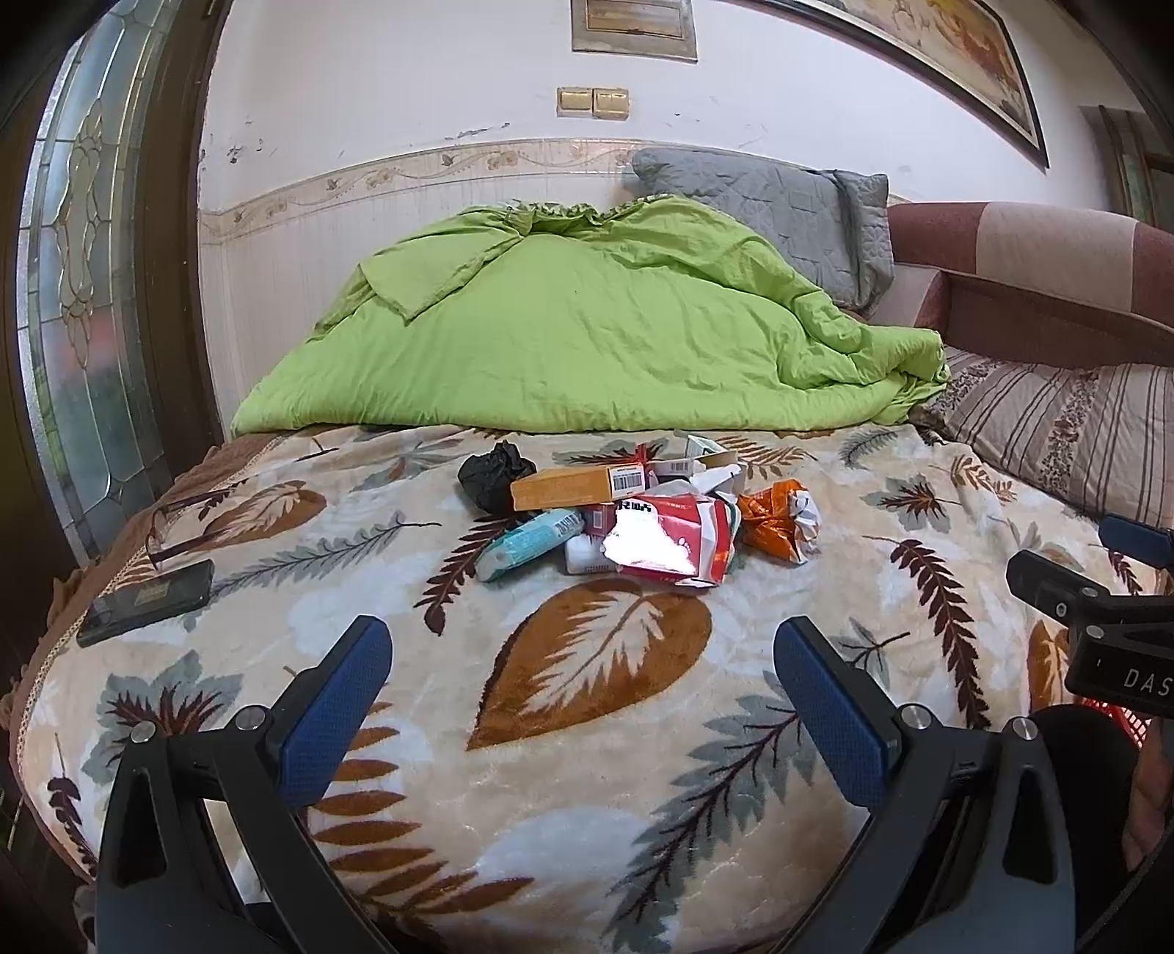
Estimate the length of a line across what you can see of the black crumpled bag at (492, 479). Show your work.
Real size ≈ 6.8 cm
Opposite edges: (477, 508), (512, 443)
Size in the image = sqrt((512 - 477)^2 + (508 - 443)^2) = 74 px
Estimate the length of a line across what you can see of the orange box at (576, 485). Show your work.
Real size ≈ 11.2 cm
Opposite edges: (511, 492), (647, 479)
Size in the image = sqrt((647 - 511)^2 + (492 - 479)^2) = 137 px
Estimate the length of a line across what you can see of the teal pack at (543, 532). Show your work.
Real size ≈ 8.7 cm
Opposite edges: (475, 569), (581, 513)
Size in the image = sqrt((581 - 475)^2 + (569 - 513)^2) = 120 px
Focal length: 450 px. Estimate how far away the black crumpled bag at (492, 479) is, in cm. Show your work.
Depth = focal length * real size / size in the image = 450 * 6.8 / 74 = 41.4 cm
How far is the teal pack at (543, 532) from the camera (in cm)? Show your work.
Depth = focal length * real size / size in the image = 450 * 8.7 / 120 = 32.6 cm
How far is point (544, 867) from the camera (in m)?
0.14
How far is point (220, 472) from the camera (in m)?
0.49
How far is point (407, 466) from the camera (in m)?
0.51
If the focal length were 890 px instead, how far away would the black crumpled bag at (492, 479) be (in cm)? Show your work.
Depth = focal length * real size / size in the image = 890 * 6.8 / 74 = 81.8 cm
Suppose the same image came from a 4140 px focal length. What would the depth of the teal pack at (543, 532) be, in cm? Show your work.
Depth = focal length * real size / size in the image = 4140 * 8.7 / 120 = 300.1 cm
